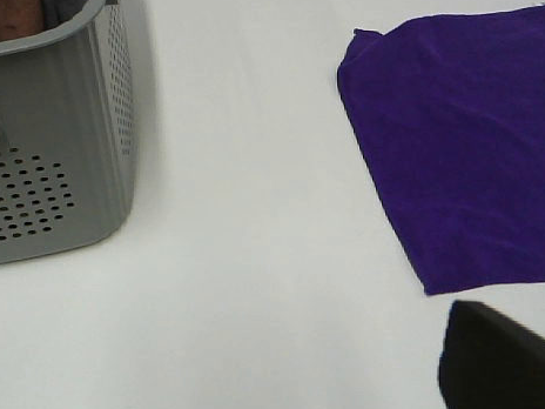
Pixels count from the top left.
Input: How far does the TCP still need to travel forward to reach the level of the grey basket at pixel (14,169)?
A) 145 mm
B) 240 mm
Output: B
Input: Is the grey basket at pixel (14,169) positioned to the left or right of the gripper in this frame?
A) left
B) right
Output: A
